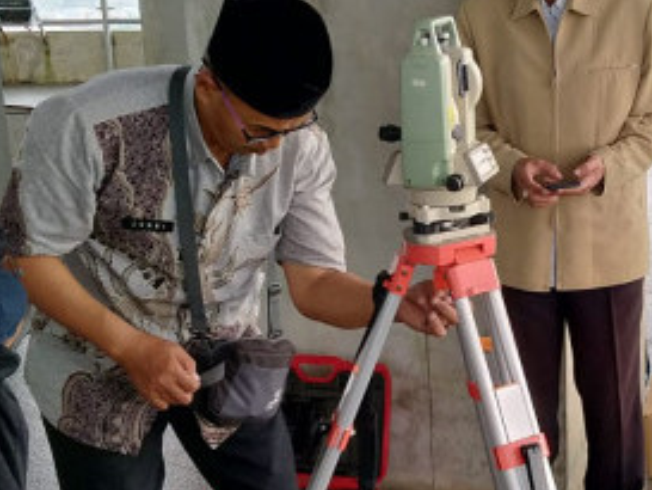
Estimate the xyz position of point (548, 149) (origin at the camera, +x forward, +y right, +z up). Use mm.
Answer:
(3542, 616, 266)

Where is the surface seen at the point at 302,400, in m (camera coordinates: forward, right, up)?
(4.11, -0.07, -0.49)

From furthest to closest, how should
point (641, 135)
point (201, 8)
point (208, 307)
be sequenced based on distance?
1. point (201, 8)
2. point (641, 135)
3. point (208, 307)

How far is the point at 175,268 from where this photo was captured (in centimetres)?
257

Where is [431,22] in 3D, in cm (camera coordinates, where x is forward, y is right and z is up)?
(226, 18, 39)

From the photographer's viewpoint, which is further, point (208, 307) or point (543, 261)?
point (543, 261)

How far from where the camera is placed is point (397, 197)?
405 cm

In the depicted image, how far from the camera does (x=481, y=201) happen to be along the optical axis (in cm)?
222

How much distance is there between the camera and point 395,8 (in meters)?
3.92

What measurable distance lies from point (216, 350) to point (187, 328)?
0.15m

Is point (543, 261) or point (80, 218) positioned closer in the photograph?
point (80, 218)

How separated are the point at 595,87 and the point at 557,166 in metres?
0.24

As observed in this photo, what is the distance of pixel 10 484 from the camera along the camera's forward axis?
2138mm

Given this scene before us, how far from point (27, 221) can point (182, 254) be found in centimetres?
29

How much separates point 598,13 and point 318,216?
122 centimetres

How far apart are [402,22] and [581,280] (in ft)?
3.23

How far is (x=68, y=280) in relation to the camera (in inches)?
95.8

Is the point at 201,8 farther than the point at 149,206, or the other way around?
the point at 201,8

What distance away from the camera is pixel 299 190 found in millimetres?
2674

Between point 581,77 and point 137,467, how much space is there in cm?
163

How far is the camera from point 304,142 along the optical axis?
2642mm

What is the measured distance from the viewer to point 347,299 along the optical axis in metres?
2.67

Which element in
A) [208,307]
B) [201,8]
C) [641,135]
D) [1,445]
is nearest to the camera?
[1,445]
